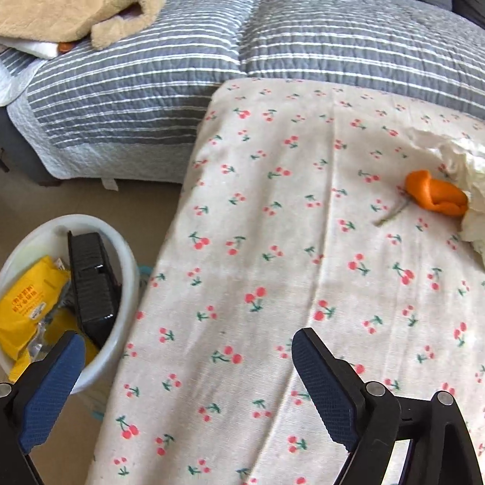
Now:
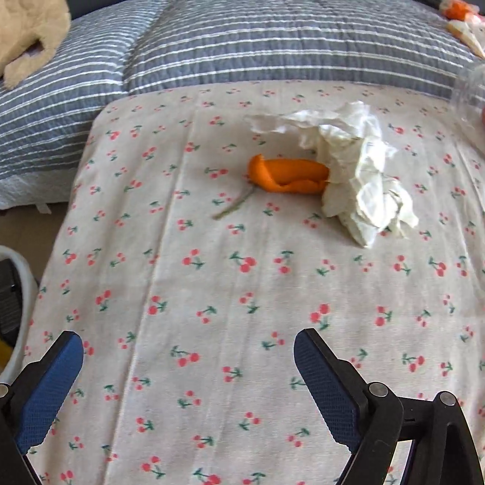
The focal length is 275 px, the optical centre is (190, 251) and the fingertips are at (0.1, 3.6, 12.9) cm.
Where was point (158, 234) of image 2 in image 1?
[320, 231]
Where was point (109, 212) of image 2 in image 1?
[251, 197]
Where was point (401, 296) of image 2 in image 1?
out of view
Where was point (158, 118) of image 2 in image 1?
[293, 106]
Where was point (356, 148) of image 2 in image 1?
out of view
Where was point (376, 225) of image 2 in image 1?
out of view
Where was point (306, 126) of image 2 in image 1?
[459, 152]
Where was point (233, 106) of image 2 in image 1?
[370, 112]
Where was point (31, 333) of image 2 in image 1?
[139, 329]
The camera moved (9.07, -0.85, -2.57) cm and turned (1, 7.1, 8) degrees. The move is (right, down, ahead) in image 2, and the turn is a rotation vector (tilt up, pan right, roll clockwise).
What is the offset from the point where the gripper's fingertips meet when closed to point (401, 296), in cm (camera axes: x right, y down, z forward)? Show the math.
In image 1: out of view, so can't triangulate
Depth ≈ 14.6 cm
Right of the camera ≈ 14.6 cm
Down from the camera ≈ 3.1 cm
From the fingertips = (right, down, depth) - fingertips = (14.6, 3.1, 14.6) - (0.1, 3.6, 12.9) = (14.5, -0.5, 1.7) cm
If I closed now, would that point be between the fingertips? no
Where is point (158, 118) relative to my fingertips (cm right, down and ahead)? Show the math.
In image 1: (293, 106)
Lens distortion: too large to triangulate
Depth ≈ 27.8 cm
Right of the camera ≈ -3.6 cm
Down from the camera ≈ -14.8 cm
From the fingertips = (right, down, depth) - fingertips = (-3.6, -14.8, 27.8) - (0.1, 3.6, 12.9) = (-3.7, -18.4, 14.9) cm
If I closed now, would that point be between the fingertips? no
